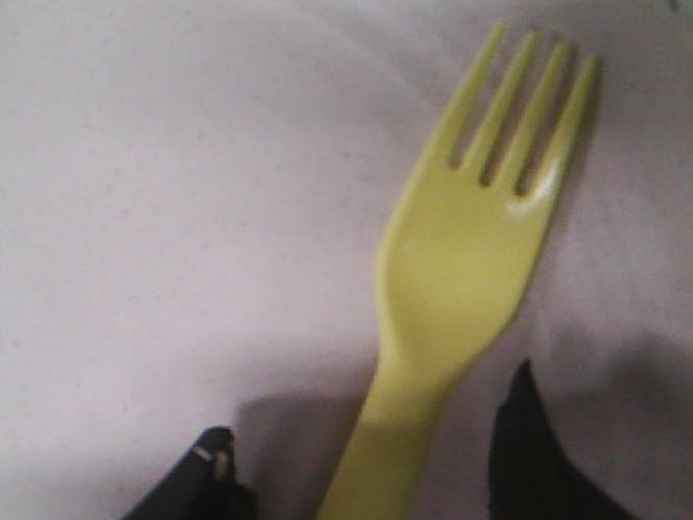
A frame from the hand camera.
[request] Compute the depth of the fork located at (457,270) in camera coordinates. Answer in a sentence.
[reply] From where the picture was taken, the fork located at (457,270) is about 12.6 centimetres away.
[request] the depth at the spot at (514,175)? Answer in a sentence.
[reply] The distance between the lens and the spot at (514,175) is 12.5 centimetres.
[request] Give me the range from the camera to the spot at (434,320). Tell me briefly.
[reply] The depth at the spot at (434,320) is 12.5 centimetres.
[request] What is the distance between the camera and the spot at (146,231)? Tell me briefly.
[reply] The depth at the spot at (146,231) is 13.9 centimetres.
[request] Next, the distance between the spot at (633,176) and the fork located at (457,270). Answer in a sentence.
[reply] The vector from the spot at (633,176) to the fork located at (457,270) has a length of 3.2 centimetres.
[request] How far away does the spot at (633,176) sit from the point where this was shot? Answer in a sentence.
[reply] The photo places the spot at (633,176) at a depth of 12.0 centimetres.
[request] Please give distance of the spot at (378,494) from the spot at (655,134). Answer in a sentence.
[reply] Going straight from the spot at (378,494) to the spot at (655,134) covers 7.2 centimetres.
